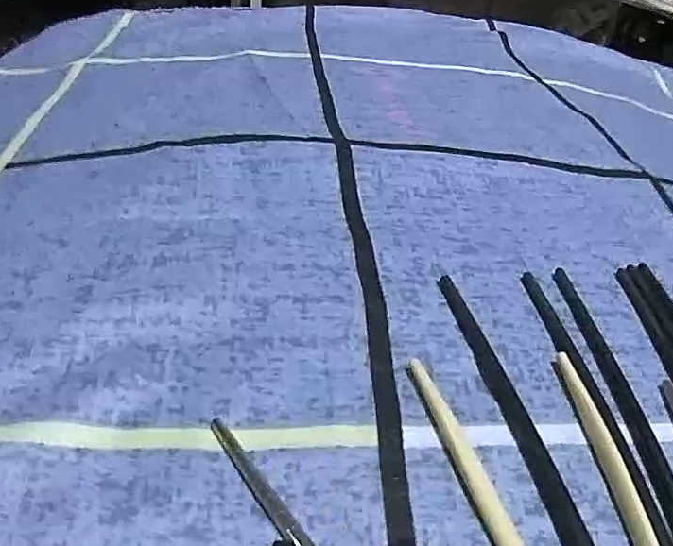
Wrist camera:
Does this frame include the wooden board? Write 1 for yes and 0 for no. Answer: 0
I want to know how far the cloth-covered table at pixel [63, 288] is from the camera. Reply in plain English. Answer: 179 mm, roughly.
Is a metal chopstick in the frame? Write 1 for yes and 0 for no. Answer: 1
